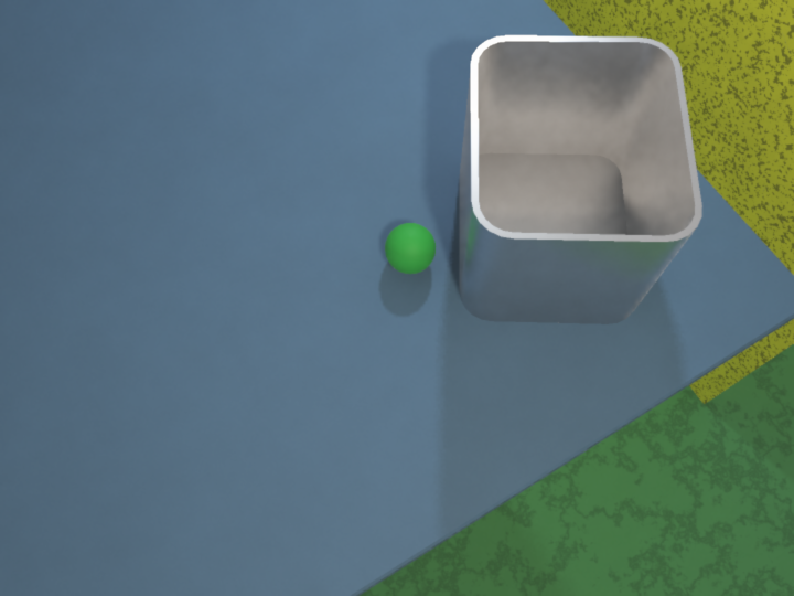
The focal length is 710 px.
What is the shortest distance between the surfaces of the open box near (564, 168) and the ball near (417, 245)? About 0.8 in
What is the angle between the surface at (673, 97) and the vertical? About 1°
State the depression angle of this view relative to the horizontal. About 67°
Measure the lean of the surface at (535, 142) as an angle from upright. About 0°
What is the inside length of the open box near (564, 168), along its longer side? About 5.8 in
